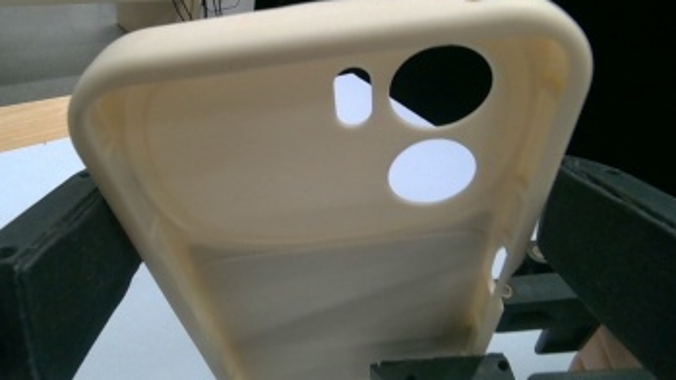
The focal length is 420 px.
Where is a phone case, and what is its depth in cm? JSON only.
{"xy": [293, 187], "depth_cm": 8.3}
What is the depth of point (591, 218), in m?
0.075
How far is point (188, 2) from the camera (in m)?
1.577
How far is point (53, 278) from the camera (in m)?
0.063
